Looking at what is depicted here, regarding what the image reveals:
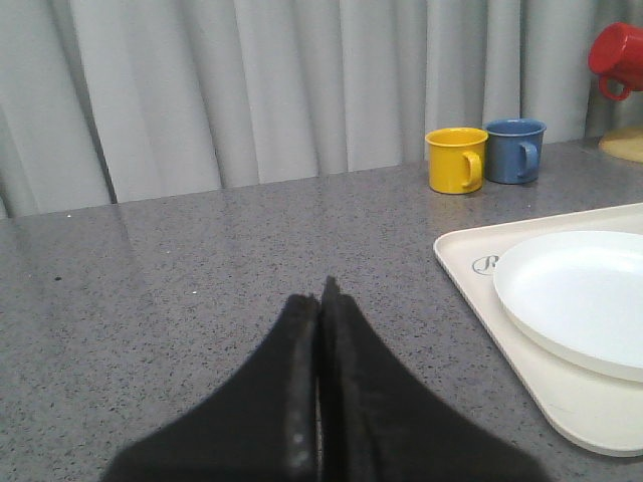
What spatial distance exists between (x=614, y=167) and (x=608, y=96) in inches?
3.99

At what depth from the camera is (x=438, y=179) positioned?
639mm

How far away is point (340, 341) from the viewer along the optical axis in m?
0.094

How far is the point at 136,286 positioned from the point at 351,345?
45.3 cm

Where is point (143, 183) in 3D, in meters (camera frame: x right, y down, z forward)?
(-0.258, -0.051, 0.713)

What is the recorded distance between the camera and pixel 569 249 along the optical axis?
1.510 ft

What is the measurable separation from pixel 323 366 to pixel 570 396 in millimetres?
274

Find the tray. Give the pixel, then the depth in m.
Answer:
(482, 291), 0.430 m

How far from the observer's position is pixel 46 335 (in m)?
0.438

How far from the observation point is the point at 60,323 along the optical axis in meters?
0.452

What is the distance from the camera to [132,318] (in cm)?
44.7

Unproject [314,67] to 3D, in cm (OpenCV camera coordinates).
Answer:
(-1.1, -21.4, 69.8)

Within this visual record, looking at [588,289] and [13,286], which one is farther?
[13,286]

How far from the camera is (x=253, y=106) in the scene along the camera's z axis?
0.693 metres

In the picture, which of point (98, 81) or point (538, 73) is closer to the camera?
point (98, 81)

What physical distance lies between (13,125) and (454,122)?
0.614m

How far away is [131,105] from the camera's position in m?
0.666

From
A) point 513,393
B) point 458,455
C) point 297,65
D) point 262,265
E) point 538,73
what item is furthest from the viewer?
point 538,73
